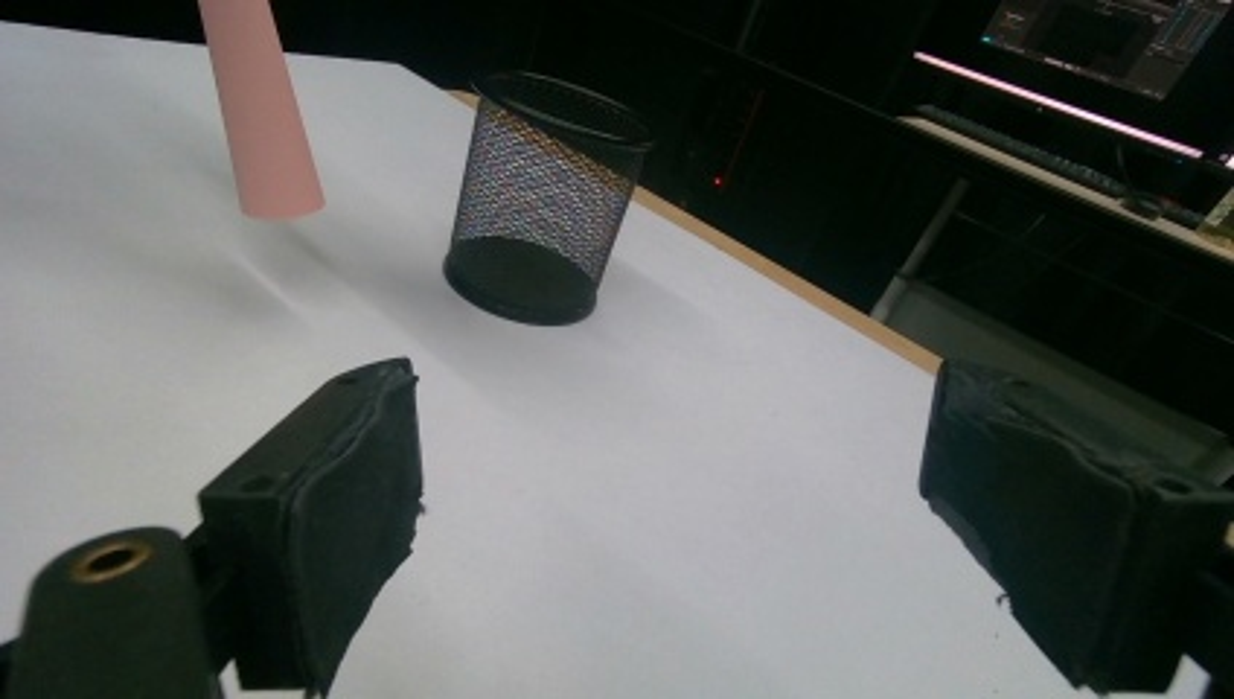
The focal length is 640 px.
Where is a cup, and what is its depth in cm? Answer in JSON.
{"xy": [560, 149], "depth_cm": 26.7}
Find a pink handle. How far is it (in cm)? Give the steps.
Pixel: (269, 138)
Endpoints: (222, 115), (295, 97)
Apparent size = sqrt((295 - 222)^2 + (115 - 97)^2) = 75 px
Real size ≈ 2.6 cm
Distance = focal length * real size / apparent size = 640 * 2.6 / 75 = 22.2 cm
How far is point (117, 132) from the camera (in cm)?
33.8
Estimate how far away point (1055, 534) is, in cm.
6.7
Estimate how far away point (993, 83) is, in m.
1.365
